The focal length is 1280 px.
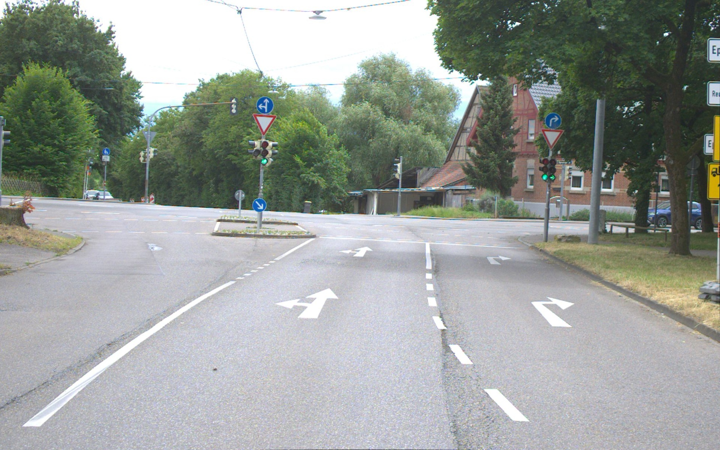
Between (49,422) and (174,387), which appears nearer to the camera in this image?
(49,422)

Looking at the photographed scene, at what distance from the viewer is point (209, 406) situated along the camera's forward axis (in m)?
9.35

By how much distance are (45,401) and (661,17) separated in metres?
22.3

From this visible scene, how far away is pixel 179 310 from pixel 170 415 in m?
7.66

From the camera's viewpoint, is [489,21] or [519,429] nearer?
[519,429]

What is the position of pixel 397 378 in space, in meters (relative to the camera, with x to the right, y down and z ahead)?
(0.34, 1.34, 11.00)

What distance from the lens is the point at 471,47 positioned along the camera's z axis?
30914 mm

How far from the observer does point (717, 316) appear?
1615 cm

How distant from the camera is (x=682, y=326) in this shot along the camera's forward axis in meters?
16.7

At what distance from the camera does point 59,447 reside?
777 centimetres

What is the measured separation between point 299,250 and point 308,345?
1838cm

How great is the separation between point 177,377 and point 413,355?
8.93 feet

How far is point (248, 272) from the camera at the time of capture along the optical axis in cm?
2372

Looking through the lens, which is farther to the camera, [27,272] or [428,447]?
[27,272]

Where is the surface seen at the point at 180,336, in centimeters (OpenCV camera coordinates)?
(-187, 122, 1356)

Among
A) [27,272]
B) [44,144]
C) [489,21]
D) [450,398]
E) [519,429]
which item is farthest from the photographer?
[44,144]

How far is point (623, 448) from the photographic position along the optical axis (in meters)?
8.16

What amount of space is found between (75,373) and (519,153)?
6814 centimetres

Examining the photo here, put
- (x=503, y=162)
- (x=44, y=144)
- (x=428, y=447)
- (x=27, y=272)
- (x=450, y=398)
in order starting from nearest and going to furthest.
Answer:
(x=428, y=447), (x=450, y=398), (x=27, y=272), (x=44, y=144), (x=503, y=162)

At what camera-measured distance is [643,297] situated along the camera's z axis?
21.1 meters

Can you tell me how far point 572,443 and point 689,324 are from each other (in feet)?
29.5

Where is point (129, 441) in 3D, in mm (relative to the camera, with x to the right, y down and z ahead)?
(-1417, 1366, 7996)

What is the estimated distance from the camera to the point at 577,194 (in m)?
77.5
